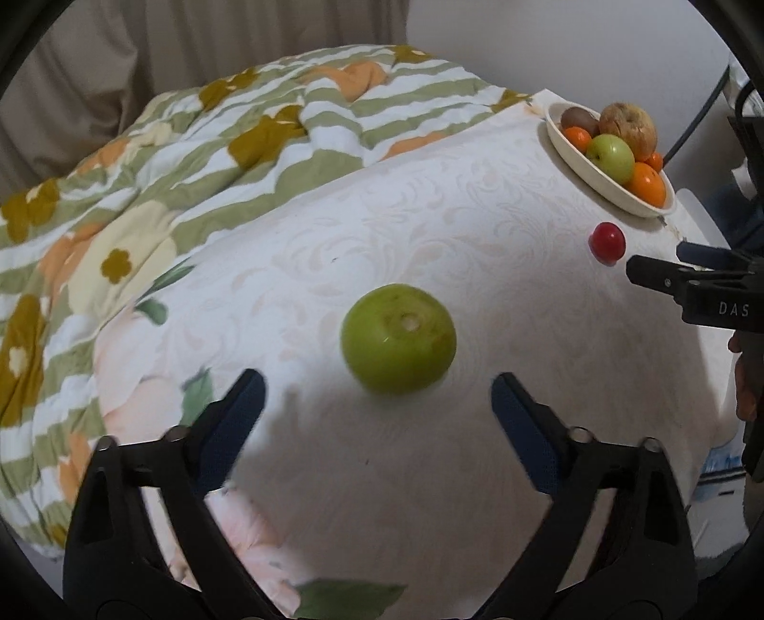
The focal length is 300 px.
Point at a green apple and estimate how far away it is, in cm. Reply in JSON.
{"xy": [399, 334], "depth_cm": 11.6}
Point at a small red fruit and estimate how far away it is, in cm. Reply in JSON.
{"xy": [606, 242], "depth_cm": 17.9}
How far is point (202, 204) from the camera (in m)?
0.449
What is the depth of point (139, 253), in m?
0.391
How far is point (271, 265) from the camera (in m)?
0.182
